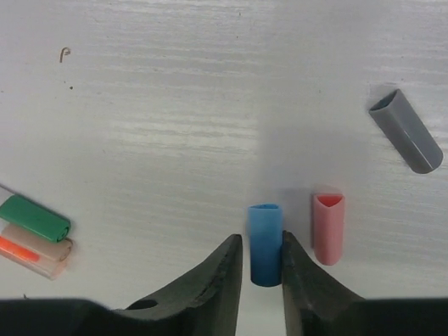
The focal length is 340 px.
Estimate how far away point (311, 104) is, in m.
0.127
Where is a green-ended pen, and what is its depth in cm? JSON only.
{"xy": [19, 211], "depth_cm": 16.2}
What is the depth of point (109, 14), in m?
0.121
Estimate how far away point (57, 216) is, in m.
0.167
